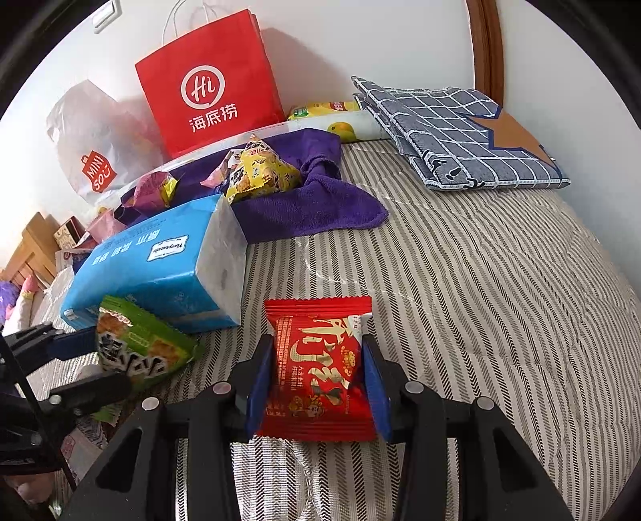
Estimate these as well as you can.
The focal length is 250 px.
Prompt: Is it more than 6cm from the camera to the surface at [308, 427]?
Response: yes

Prompt: I need to know which is nearer the camera, the purple towel near [313, 209] or the striped bedcover near [501, 301].
Response: the striped bedcover

Prompt: Find which of the surface at [279, 315] and the red snack packet near [319, 361] lies farther from the camera.
Response: the surface at [279, 315]

Prompt: Tell me the distance between the camera and the surface at [423, 364]. Give it in cm. A rough figure will do.
Response: 11cm

